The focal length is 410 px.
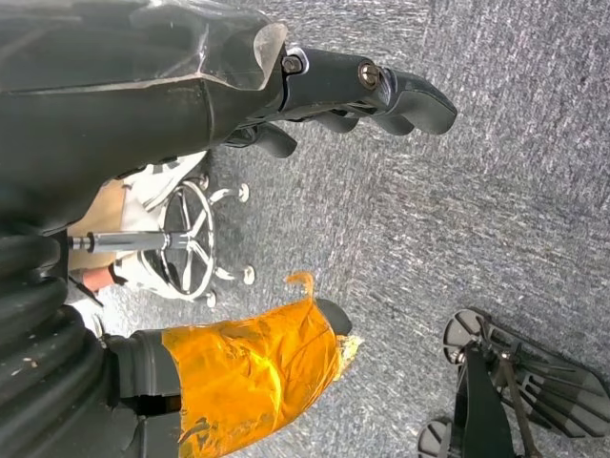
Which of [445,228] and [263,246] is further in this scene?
[263,246]

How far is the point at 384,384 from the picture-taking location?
64.3 cm

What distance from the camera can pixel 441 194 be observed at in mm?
557

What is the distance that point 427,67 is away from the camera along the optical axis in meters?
0.572

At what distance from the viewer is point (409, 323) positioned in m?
0.603

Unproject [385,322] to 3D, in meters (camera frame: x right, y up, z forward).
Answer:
(0.128, -0.148, 0.639)

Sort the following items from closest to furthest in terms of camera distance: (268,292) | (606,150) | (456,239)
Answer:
1. (606,150)
2. (456,239)
3. (268,292)

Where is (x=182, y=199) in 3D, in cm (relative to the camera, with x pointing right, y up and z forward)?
(-30.2, 7.2, 105.3)

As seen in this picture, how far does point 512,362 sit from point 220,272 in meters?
0.701

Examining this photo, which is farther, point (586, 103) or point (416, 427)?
point (416, 427)

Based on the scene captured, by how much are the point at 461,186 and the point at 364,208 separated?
17.3cm

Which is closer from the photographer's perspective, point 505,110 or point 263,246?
point 505,110

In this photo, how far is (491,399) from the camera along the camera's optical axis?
1.211 feet

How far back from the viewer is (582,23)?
0.424m

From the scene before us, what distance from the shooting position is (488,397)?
37.1 centimetres

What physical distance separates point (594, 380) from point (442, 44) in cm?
45.7

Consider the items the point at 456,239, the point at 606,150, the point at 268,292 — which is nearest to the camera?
the point at 606,150

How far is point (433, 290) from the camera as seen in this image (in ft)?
1.874

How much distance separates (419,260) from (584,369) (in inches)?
9.55

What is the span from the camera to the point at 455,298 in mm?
545

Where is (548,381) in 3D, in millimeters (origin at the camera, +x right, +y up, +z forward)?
(274, -171, 435)

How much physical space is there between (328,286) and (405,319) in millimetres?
168

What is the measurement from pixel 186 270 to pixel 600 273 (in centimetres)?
91.1
